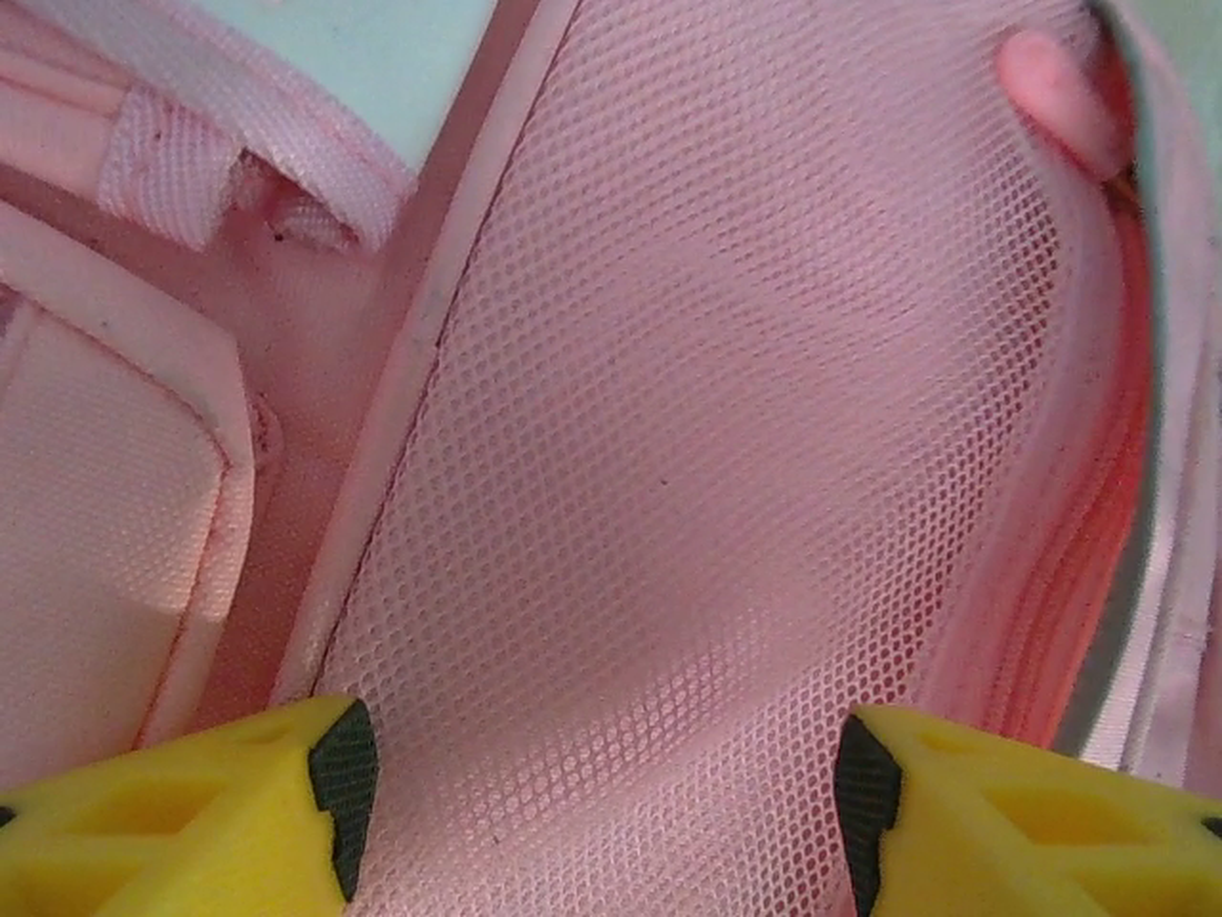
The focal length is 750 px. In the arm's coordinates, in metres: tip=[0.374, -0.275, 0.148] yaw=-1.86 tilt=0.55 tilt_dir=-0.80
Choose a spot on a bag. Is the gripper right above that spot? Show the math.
Bag: pixel (715, 377)
Spot straight below the gripper: (589, 722)
Offset right in the picture ≈ 0.019 m
Offset up in the picture ≈ 0.046 m
Picture right, in the arm's axes = (cos(yaw), sin(yaw)) = (cos(-1.86), sin(-1.86)) = (-0.285, -0.958)
Picture up, in the arm's axes = (-sin(yaw), cos(yaw)) = (0.958, -0.285)
Move = offset right * picture right + offset up * picture up = 0.019 * (-0.285, -0.958) + 0.046 * (0.958, -0.285) = (0.039, -0.031) m
New position = tip + move = (0.374, -0.275) + (0.039, -0.031) = (0.413, -0.306) m
Length of the move = sqrt(0.039^2 + (-0.031)^2) = 0.050 m
Lined up (within 0.02 m)? 0.050 >= 0.02, so no
